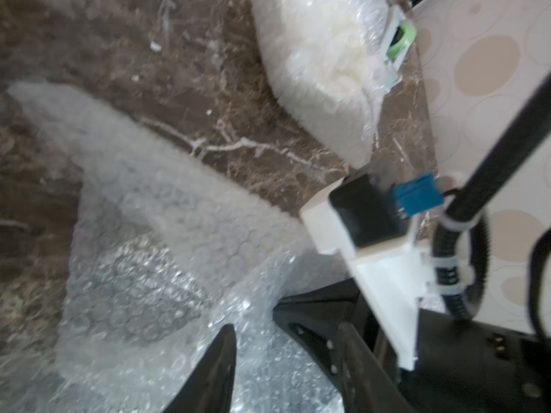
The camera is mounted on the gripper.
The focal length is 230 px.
please estimate depth for point <79, 36>
(Unit: inches) Digits only. -> 6.2
Which is closest to the camera between point <358, 103> and point <314, 52>? -> point <314, 52>
distance camera point <173, 81>
(Unit: inches) Digits only. -> 7.4
Quick one: depth of point <105, 49>? (Unit: inches) Digits only. -> 6.5
What distance separates point <193, 293> from the camera? (Unit: inches) Digits only. -> 7.1
the camera and point <184, 17> more than 5 inches apart? -> yes
how far point <173, 81> from point <314, 52>
(Unit: inches) Digits only. -> 4.5
Measure the straight-line distance from point <193, 293> to point <184, 17>. (Unit: inches) Digits only. -> 8.4
